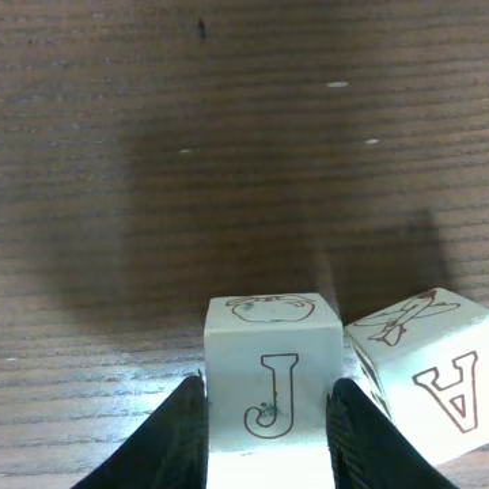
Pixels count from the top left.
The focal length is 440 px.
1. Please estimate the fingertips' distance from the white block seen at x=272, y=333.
17 mm
